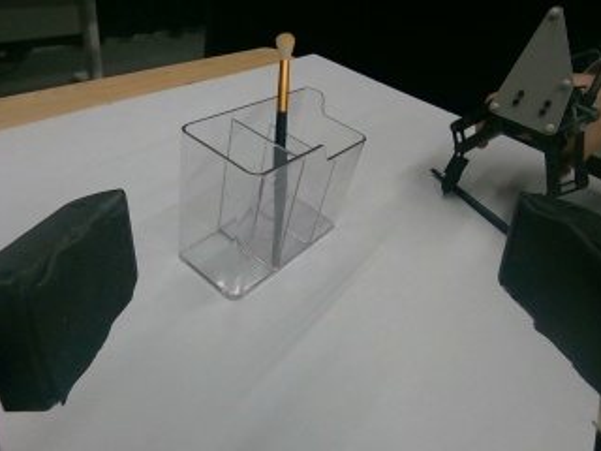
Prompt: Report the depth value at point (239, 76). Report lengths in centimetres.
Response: ~57.5 cm

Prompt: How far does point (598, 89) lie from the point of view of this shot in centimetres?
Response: ~34.8 cm

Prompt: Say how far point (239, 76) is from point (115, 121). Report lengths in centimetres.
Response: ~21.8 cm

